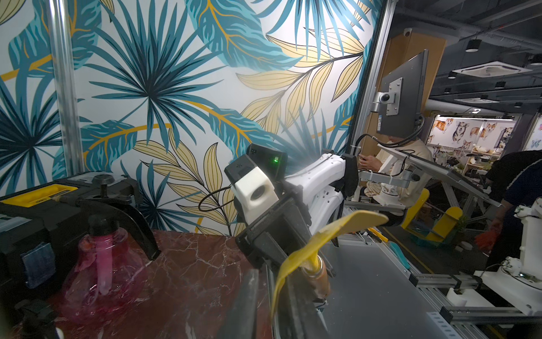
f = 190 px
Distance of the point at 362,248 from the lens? 82.1 centimetres
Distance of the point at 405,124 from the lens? 62.6 centimetres
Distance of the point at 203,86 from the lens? 66.7 centimetres
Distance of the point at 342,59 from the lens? 68.5 centimetres
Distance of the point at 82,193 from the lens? 52.7 centimetres
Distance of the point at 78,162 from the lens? 69.4 centimetres
